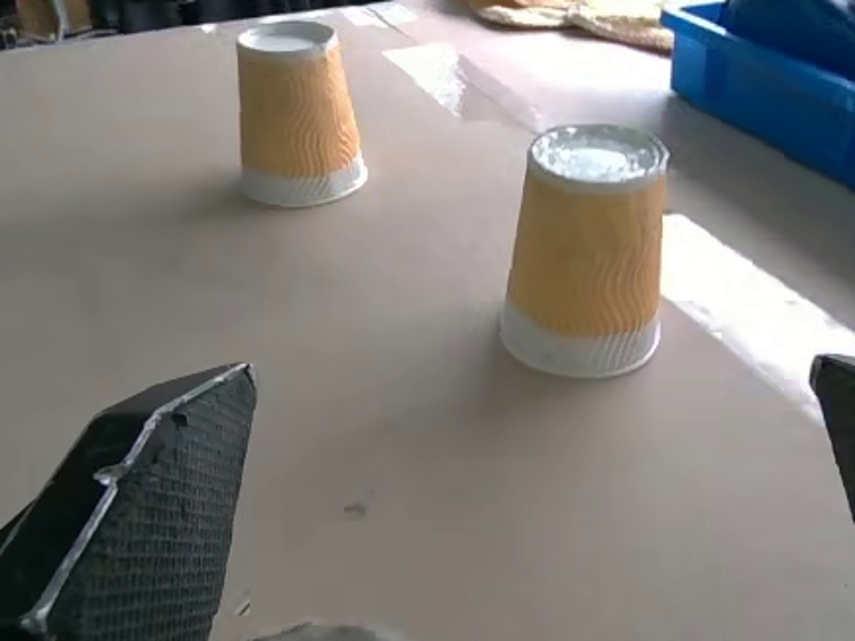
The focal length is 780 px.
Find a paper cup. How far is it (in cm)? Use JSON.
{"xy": [584, 276], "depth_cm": 29.5}
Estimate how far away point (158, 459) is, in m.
0.074
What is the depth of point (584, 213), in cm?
28.5
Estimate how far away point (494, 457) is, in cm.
28.1
